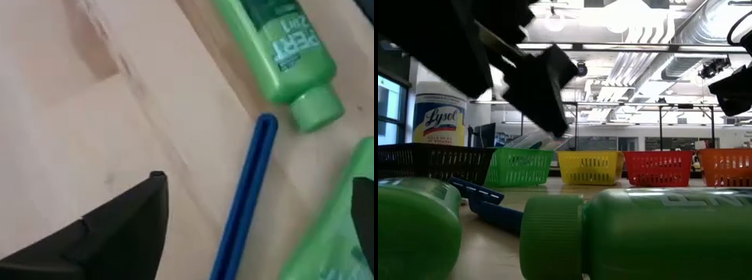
- lateral and vertical gripper move to the blue razor near (239,211): left by 6 millimeters; down by 30 millimeters
- the blue razor near (239,211) forward offset from fingertips along the approach axis: 42 millimeters
